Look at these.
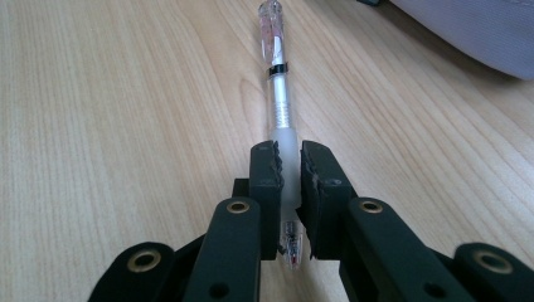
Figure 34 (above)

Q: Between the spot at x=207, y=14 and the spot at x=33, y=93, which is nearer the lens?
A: the spot at x=33, y=93
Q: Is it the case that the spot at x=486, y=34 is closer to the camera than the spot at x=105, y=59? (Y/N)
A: Y
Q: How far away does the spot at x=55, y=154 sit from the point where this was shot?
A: ~119 millimeters
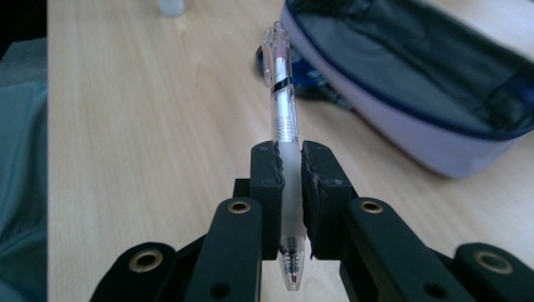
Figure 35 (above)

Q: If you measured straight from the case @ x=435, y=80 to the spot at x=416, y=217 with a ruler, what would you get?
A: ~138 millimeters
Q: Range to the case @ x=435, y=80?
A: ~245 millimeters
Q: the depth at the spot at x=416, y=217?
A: ~177 millimeters
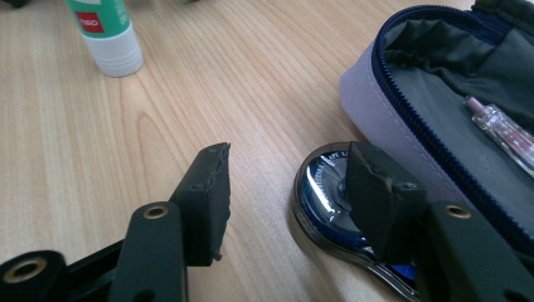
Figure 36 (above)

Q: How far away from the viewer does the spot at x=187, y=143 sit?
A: ~135 millimeters
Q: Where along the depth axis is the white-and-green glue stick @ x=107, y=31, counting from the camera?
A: ~137 millimeters
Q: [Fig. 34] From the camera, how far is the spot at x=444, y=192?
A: ~115 millimeters
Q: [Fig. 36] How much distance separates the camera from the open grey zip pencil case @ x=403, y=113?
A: ~95 millimeters
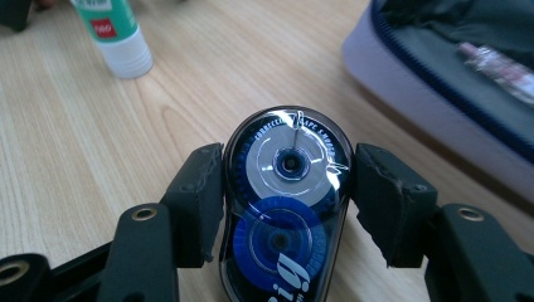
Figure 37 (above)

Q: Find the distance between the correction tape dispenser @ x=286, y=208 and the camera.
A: ~82 millimeters
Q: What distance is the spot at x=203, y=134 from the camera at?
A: ~142 millimeters
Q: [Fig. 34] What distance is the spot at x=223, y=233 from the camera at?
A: ~61 millimeters
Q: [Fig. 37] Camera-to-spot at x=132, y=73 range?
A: ~164 millimeters
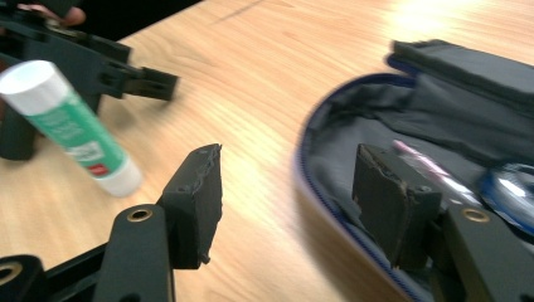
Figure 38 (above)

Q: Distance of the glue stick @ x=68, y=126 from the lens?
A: ~143 millimeters
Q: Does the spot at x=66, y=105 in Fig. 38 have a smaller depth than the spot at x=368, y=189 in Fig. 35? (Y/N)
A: Y
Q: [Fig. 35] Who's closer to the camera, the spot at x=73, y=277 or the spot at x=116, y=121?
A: the spot at x=73, y=277
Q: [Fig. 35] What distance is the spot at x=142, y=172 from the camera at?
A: ~186 millimeters
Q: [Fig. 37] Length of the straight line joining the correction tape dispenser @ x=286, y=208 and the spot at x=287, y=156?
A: ~17 millimeters
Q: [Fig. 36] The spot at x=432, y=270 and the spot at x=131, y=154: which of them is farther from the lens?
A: the spot at x=131, y=154
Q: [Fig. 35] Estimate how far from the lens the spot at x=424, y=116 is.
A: ~169 millimeters
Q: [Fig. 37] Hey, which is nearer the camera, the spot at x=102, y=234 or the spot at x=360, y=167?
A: the spot at x=360, y=167
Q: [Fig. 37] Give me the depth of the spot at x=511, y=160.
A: ~95 millimeters
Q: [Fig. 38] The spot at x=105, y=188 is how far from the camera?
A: ~186 millimeters
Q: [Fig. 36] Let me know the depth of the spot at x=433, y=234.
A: ~62 millimeters
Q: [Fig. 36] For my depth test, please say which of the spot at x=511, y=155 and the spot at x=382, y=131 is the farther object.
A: the spot at x=511, y=155
